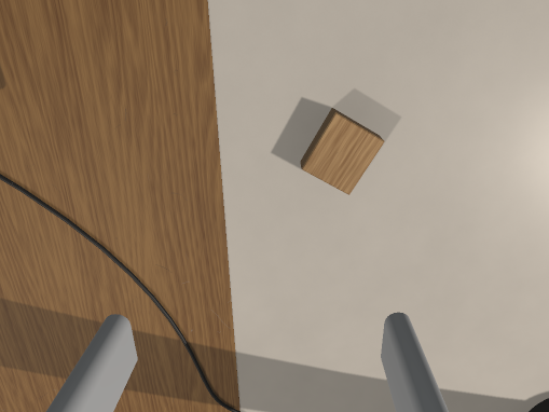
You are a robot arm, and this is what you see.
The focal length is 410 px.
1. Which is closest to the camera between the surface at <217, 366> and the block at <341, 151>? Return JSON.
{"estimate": "block at <341, 151>"}
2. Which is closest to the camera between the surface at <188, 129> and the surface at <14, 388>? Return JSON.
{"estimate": "surface at <188, 129>"}
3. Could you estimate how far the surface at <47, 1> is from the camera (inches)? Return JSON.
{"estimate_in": 10}
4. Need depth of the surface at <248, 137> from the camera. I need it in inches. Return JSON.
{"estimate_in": 11}
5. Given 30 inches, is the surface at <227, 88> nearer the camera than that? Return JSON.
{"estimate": true}
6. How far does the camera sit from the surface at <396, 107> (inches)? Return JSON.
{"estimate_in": 11}
